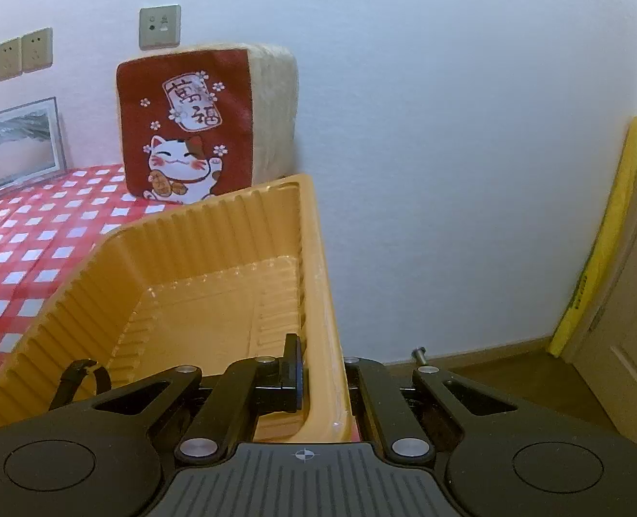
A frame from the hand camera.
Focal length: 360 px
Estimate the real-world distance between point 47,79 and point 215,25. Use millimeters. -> Roughly 382 millimeters
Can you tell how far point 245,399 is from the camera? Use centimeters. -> Roughly 7.5 centimeters
